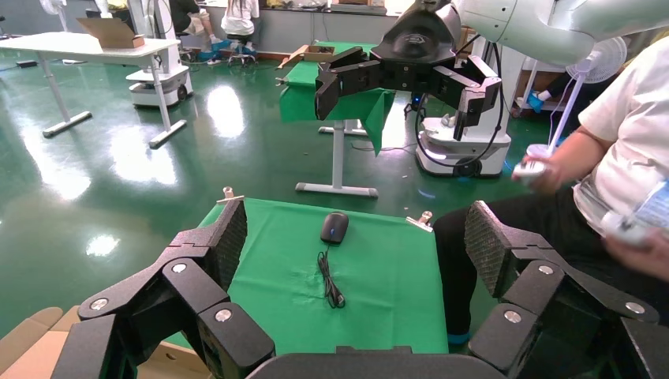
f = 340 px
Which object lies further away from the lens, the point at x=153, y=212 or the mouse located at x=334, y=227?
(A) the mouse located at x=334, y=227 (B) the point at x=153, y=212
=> (B)
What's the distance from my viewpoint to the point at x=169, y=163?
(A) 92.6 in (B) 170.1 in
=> (A)
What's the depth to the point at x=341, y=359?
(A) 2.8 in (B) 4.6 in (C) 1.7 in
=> (A)
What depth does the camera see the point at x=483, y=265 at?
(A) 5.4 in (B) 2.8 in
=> (A)
